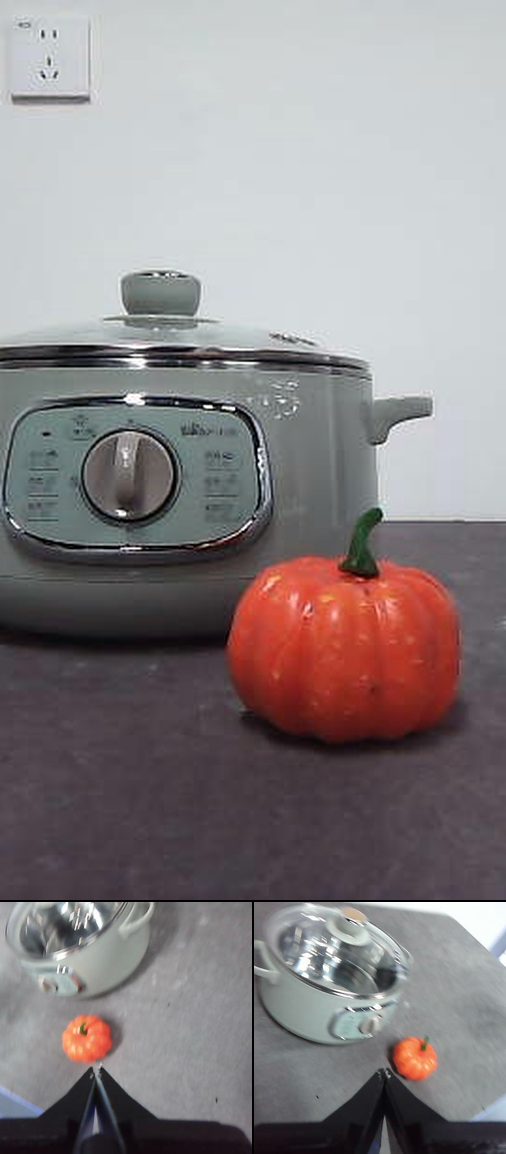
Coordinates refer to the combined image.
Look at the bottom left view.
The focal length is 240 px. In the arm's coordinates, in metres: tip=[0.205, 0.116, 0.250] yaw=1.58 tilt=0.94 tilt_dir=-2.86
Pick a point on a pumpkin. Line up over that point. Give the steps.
Pumpkin: pixel (87, 1038)
Spot straight below the gripper: (154, 1127)
Error right in the picture ≈ -0.083 m
Error up in the picture ≈ 0.128 m
Picture right, in the arm's axes = (cos(yaw), sin(yaw)) = (cos(1.58), sin(1.58)) = (-0.009, 1.000)
Picture up, in the arm's axes = (-sin(yaw), cos(yaw)) = (-1.000, -0.009)
Move = error right × picture right + error up × picture up = -0.083 × (-0.009, 1.000) + 0.128 × (-1.000, -0.009) = (-0.127, -0.084) m
Goal = tip + move = (0.205, 0.116) + (-0.127, -0.084) = (0.078, 0.032) m
Distance to move = √((-0.127)² + (-0.084)²) = 0.152 m
Lined up to begin with (within 0.02 m)? 0.152 ≥ 0.02, so no
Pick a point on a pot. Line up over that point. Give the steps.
Pot: pixel (84, 946)
Spot straight below the gripper: (154, 1127)
Error right in the picture ≈ -0.053 m
Error up in the picture ≈ 0.225 m
Picture right, in the arm's axes = (cos(yaw), sin(yaw)) = (cos(1.58), sin(1.58)) = (-0.009, 1.000)
Picture up, in the arm's axes = (-sin(yaw), cos(yaw)) = (-1.000, -0.009)
Move = error right × picture right + error up × picture up = -0.053 × (-0.009, 1.000) + 0.225 × (-1.000, -0.009) = (-0.225, -0.055) m
Goal = tip + move = (0.205, 0.116) + (-0.225, -0.055) = (-0.020, 0.061) m
Distance to move = √((-0.225)² + (-0.055)²) = 0.232 m
Lined up to begin with (within 0.02 m)? 0.232 ≥ 0.02, so no
